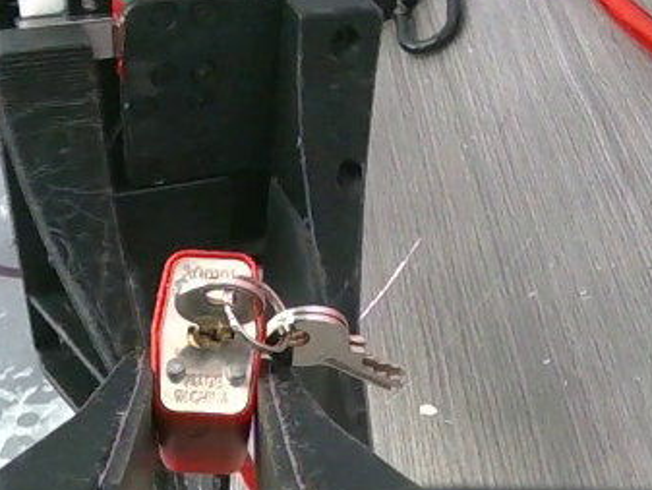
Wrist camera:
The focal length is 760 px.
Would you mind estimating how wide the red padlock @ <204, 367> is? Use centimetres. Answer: Approximately 2 cm
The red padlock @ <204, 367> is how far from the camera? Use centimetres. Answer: Approximately 13 cm
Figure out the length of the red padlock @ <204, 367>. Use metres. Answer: Approximately 0.04 m
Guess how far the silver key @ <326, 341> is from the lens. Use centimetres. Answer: Approximately 13 cm
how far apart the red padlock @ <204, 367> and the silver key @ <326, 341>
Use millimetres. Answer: Approximately 23 mm
